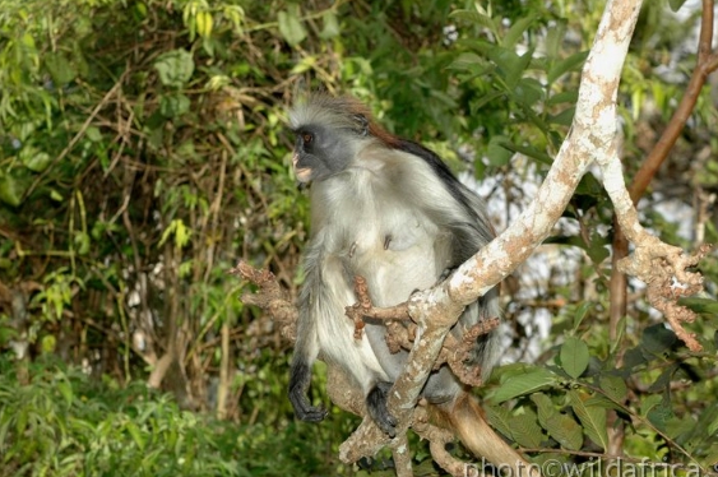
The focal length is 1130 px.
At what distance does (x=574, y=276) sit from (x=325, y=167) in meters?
2.51

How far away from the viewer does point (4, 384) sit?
4190 millimetres

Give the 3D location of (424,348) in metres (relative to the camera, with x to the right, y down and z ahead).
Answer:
(0.14, 0.23, 2.40)

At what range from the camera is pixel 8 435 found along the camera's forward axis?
4.27 meters

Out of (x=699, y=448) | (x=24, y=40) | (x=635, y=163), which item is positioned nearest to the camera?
(x=699, y=448)

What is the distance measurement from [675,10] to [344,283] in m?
1.21

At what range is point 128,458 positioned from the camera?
4025mm

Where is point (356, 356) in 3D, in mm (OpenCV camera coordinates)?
(-8, 351, 3356)

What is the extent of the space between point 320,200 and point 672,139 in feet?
3.62

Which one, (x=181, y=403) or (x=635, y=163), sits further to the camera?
(x=635, y=163)

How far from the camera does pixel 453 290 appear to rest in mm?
2205

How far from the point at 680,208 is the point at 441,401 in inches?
237

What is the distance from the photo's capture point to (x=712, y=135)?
290 inches

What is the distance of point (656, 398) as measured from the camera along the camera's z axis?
8.73ft

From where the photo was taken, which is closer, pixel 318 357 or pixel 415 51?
pixel 318 357

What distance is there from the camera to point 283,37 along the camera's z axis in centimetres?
513

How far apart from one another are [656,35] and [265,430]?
3.73 metres

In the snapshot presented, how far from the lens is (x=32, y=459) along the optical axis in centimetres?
434

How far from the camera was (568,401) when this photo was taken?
120 inches

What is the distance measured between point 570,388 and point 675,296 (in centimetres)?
94

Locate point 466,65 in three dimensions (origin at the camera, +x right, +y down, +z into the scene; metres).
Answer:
(0.31, -0.50, 3.28)

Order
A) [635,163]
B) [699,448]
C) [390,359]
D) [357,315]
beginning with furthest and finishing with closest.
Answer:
[635,163] → [390,359] → [699,448] → [357,315]

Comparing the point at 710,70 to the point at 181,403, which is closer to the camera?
the point at 710,70
